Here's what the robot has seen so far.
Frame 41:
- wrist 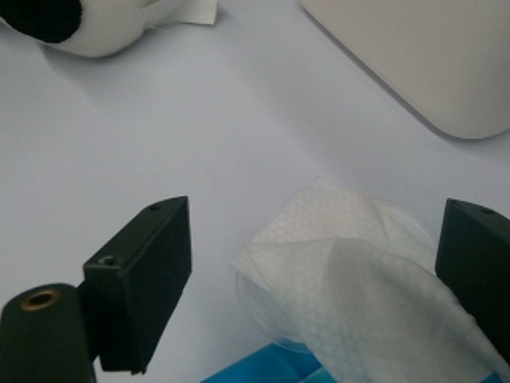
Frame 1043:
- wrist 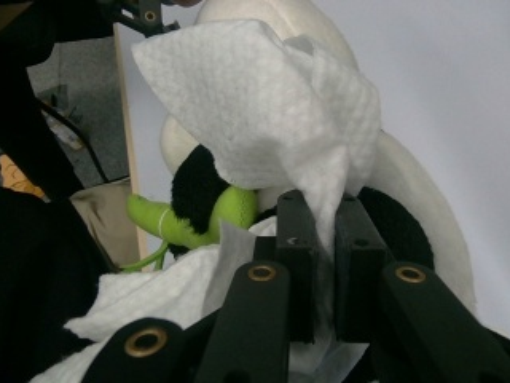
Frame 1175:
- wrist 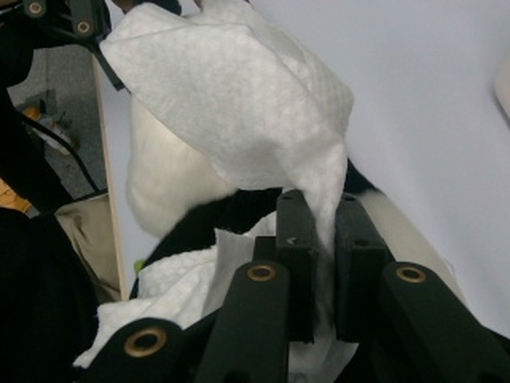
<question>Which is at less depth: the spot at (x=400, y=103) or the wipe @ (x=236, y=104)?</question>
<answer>The closer one is the wipe @ (x=236, y=104).</answer>
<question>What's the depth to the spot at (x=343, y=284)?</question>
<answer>About 7.7 centimeters.</answer>
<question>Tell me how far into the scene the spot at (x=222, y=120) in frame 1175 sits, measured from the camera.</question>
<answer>Close to 10.7 centimeters.</answer>
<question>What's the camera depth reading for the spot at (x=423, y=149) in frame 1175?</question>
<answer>27.5 centimeters, roughly.</answer>
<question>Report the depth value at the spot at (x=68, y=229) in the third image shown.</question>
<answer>Around 41.4 centimeters.</answer>
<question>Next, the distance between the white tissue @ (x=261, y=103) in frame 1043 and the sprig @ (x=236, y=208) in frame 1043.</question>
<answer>I'd say 4.7 centimeters.</answer>
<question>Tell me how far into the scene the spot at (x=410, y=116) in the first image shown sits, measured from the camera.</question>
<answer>About 24.8 centimeters.</answer>
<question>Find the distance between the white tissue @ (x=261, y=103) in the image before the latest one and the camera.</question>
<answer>9.4 centimeters from the camera.</answer>
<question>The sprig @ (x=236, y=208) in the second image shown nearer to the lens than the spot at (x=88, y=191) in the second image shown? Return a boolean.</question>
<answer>True</answer>
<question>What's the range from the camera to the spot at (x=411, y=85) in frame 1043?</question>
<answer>29.7 centimeters, roughly.</answer>
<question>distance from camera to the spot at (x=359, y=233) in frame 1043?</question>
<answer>Maybe 8.0 centimeters.</answer>
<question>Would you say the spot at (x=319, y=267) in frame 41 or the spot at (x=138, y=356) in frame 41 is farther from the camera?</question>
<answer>The spot at (x=319, y=267) in frame 41 lies farther out.</answer>
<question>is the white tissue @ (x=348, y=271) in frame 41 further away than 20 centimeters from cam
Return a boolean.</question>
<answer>False</answer>
